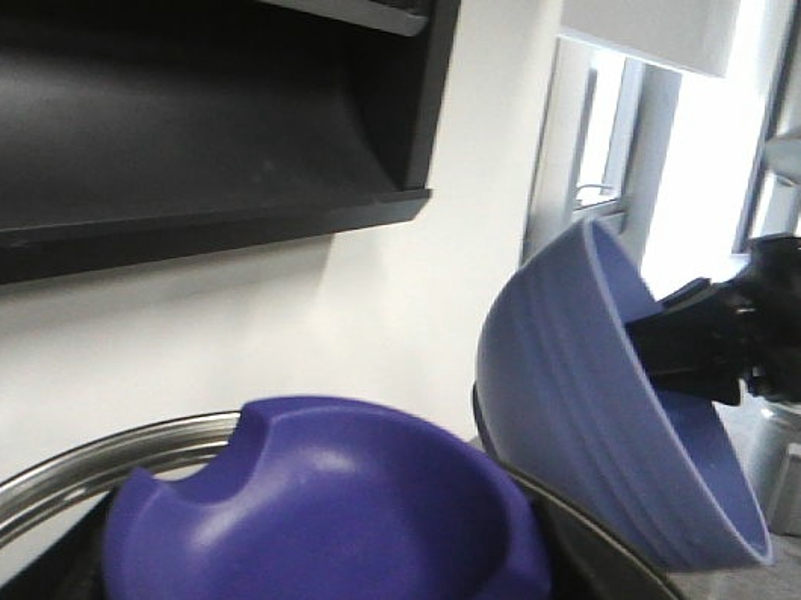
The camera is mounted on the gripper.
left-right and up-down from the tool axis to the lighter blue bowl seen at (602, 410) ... right by 92 millimeters and down by 40 millimeters
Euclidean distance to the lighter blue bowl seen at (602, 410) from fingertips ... 160 millimeters
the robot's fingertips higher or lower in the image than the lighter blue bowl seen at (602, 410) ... lower
